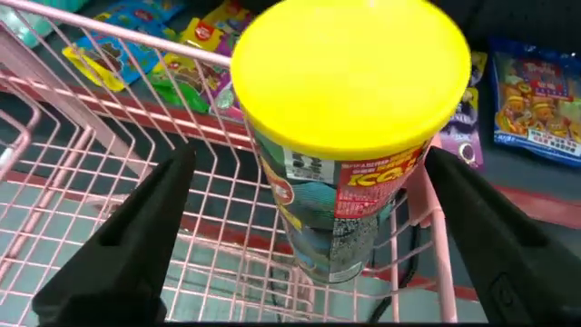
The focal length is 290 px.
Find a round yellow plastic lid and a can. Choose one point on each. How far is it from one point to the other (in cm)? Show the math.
Round yellow plastic lid: pixel (351, 66), depth ≈ 8.4 cm
Can: pixel (349, 94), depth ≈ 8.1 cm
Difference across the image ≈ 0.9 cm
Depth difference = 8.4 − 8.1 = 0.3 cm
Total distance = √(difference across the image² + depth difference²) = √(0.9² + 0.3²) = 0.9 cm
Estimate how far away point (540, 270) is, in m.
0.069
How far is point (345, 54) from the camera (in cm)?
8.6
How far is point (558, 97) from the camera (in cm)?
46.9
